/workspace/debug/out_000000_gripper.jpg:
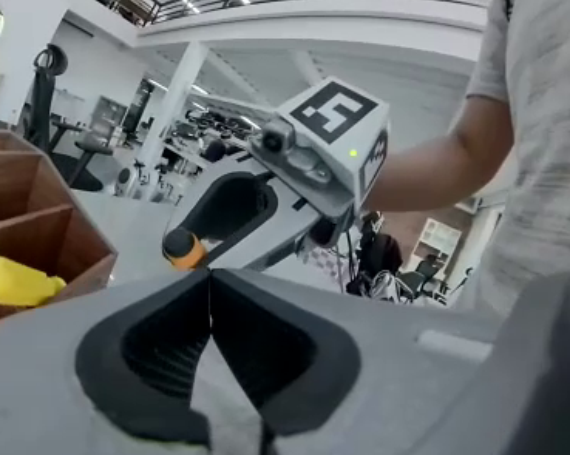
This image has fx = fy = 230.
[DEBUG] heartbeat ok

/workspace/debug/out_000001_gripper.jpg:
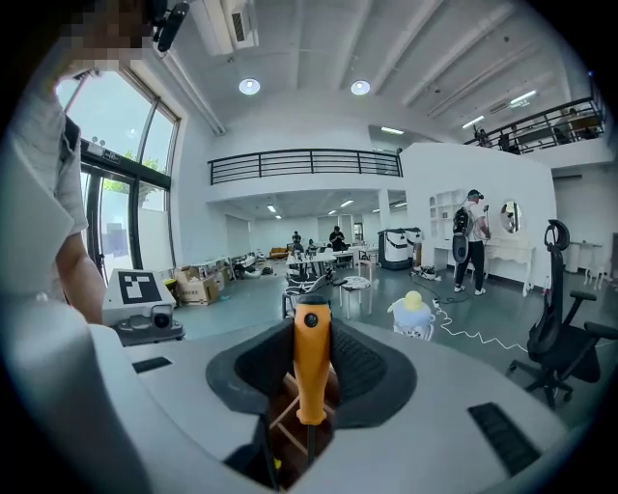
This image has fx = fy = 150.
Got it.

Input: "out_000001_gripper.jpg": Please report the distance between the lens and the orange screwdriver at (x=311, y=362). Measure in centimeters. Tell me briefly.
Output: Its depth is about 9.3 cm.
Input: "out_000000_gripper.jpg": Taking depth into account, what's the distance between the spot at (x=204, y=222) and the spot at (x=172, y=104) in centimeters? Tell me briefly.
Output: Roughly 332.4 cm in a straight line.
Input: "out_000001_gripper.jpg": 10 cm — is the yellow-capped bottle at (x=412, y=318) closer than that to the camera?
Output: No
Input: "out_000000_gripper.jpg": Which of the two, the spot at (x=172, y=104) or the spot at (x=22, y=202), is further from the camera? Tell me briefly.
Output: The more distant is the spot at (x=172, y=104).
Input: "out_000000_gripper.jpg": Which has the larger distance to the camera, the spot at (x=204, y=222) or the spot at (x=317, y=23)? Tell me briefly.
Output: The spot at (x=317, y=23) sits farther back.
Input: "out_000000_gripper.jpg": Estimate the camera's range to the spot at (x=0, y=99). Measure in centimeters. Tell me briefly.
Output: The spot at (x=0, y=99) sits about 114.5 cm away.
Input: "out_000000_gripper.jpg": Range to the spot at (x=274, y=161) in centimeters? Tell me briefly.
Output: Maybe 18.9 cm.
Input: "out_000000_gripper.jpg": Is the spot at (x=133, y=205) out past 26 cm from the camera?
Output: Yes
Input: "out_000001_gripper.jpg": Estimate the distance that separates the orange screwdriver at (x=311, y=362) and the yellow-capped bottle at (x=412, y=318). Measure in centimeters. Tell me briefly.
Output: ~26.7 cm
